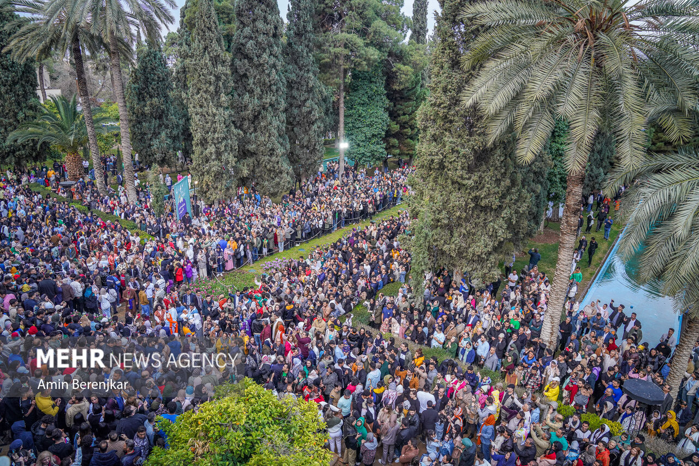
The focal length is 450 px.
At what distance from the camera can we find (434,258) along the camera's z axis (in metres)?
18.2

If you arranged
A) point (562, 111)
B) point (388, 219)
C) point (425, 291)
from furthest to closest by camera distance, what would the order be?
point (388, 219) → point (425, 291) → point (562, 111)

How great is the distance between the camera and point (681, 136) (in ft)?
37.2

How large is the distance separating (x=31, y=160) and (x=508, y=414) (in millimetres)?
34426

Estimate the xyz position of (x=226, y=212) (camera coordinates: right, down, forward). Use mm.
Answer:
(-6792, -1119, 24859)

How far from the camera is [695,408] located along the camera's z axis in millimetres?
11844

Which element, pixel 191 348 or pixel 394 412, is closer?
pixel 394 412

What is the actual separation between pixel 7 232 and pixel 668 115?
24777 mm

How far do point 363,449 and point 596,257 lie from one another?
63.2ft

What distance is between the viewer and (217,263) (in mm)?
20016

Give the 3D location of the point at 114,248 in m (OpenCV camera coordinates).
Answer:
(-9.64, 0.65, 18.44)

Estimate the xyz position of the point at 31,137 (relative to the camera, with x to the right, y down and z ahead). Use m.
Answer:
(-20.29, -6.11, 28.67)

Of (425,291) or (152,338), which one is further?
(425,291)

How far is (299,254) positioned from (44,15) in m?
19.3

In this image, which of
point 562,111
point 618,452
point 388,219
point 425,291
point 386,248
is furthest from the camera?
point 388,219

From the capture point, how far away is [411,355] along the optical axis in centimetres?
1232

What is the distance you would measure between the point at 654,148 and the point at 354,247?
25909mm

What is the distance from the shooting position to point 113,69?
26.8 m

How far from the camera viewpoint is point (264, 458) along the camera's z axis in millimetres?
5789

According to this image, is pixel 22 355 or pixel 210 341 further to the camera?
pixel 210 341

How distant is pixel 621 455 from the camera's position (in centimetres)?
909

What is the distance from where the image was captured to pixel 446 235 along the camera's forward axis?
1778 centimetres

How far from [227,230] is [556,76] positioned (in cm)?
1607
